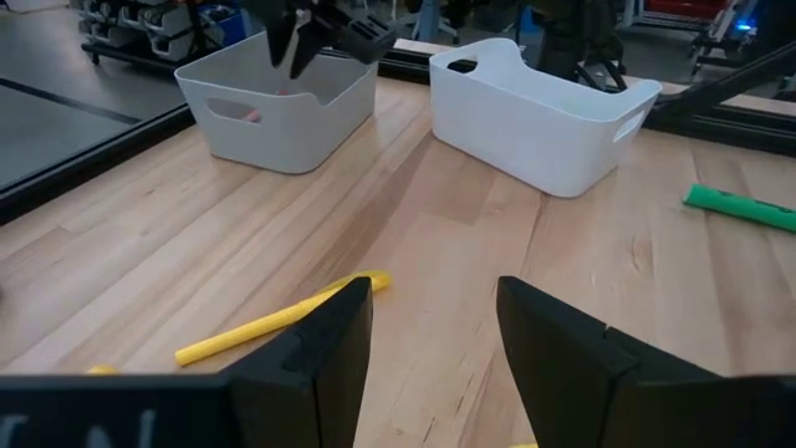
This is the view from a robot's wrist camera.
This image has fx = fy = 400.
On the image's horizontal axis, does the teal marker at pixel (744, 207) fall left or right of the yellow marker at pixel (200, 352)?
right
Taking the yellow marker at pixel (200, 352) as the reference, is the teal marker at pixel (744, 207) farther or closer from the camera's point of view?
farther
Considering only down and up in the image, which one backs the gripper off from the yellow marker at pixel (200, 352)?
up
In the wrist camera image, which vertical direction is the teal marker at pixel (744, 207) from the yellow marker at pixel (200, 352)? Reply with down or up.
up
